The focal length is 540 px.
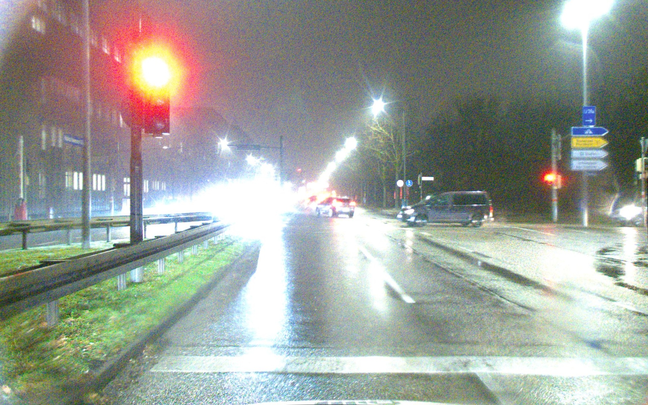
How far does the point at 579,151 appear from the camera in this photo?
26.0 meters

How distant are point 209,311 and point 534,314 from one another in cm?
441

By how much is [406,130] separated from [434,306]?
170 feet

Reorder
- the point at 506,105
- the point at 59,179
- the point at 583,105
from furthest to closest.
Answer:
the point at 506,105, the point at 59,179, the point at 583,105

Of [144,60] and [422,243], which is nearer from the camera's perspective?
[144,60]

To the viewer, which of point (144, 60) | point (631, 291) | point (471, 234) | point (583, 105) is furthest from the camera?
point (583, 105)

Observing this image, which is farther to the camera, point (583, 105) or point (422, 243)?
point (583, 105)

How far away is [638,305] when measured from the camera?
8.12m

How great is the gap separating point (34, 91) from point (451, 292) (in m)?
47.7

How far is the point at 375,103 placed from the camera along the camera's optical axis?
53.1 m

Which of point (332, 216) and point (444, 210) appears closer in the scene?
point (444, 210)

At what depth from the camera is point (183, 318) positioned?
271 inches

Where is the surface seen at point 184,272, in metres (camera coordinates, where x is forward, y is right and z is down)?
(9.58, -2.55, 1.23)

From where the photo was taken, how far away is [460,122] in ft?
228

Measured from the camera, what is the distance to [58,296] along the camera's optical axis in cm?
475

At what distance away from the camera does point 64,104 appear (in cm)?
5237

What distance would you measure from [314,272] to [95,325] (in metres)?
6.24

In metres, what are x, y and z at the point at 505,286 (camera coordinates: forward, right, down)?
(9.81, 3.18, 1.50)

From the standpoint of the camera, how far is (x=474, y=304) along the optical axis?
323 inches

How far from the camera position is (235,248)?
46.1 ft

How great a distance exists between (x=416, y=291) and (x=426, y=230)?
1512cm

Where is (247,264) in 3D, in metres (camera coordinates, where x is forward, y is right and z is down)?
(12.73, -1.92, 1.45)

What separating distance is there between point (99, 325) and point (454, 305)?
4.92m
